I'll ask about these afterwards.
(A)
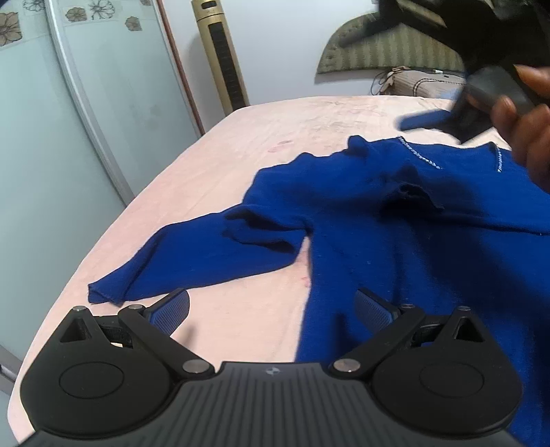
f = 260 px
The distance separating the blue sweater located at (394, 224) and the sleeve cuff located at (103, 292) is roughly 304 millimetres.
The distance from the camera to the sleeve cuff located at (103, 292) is 226 millimetres.
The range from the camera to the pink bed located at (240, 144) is 472 millimetres.
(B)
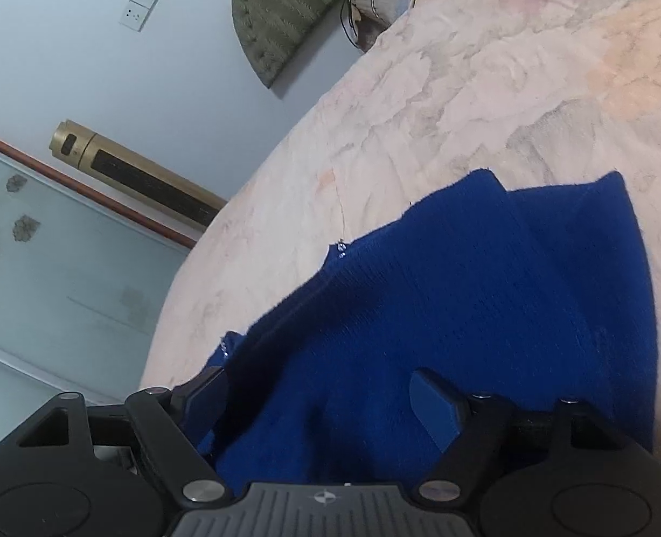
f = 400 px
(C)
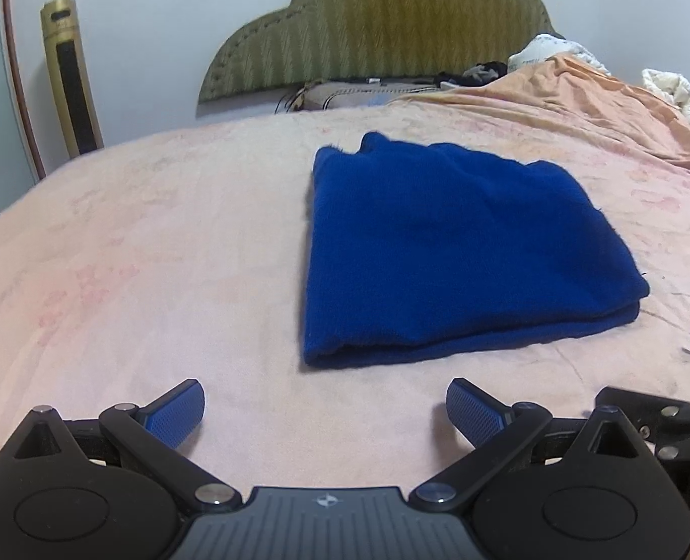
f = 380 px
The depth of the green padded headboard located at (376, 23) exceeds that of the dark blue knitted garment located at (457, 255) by 1091 millimetres.
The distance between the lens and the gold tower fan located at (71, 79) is 879 millimetres.
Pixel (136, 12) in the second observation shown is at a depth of 1008 millimetres.
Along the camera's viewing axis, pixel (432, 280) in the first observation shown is 175 millimetres out.
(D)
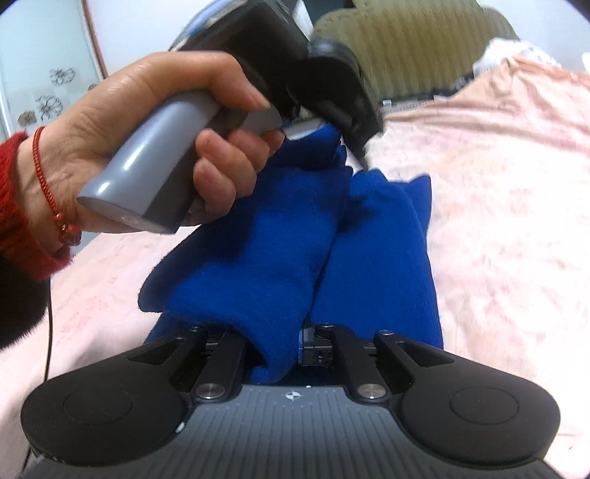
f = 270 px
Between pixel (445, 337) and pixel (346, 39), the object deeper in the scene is pixel (346, 39).
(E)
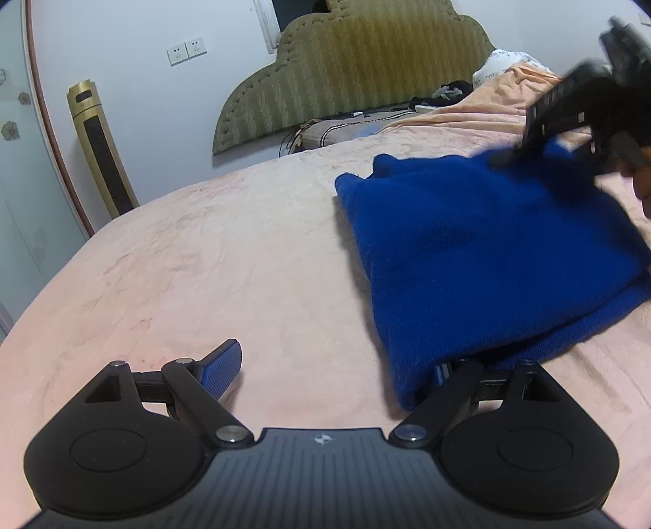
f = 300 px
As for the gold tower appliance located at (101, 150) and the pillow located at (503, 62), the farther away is the gold tower appliance.
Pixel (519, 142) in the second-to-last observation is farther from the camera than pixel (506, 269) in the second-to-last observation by 133 millimetres.
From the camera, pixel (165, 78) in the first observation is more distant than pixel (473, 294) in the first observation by 951 millimetres.
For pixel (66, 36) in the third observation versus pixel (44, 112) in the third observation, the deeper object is pixel (44, 112) in the third observation.
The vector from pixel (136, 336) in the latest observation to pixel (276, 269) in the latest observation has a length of 135 millimetres.
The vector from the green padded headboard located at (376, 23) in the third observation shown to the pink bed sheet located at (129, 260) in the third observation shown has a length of 1495 millimetres.
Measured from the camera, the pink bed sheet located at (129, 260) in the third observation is 270 millimetres away.
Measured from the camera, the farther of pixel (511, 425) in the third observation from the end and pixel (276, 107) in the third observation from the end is pixel (276, 107) in the third observation from the end.
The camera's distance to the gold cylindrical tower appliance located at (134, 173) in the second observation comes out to 1146 millimetres.
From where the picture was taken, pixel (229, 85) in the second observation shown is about 1218 millimetres away.
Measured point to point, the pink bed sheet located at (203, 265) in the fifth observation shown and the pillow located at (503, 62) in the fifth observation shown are 922 millimetres apart.
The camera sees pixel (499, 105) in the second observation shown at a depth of 195 millimetres.
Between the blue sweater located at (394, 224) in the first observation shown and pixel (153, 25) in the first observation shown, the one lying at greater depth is pixel (153, 25) in the first observation shown.
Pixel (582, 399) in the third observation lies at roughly 147 millimetres from the camera.
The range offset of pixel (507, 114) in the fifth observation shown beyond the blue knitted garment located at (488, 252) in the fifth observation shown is 365 millimetres.
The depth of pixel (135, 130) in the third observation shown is 1268 millimetres.
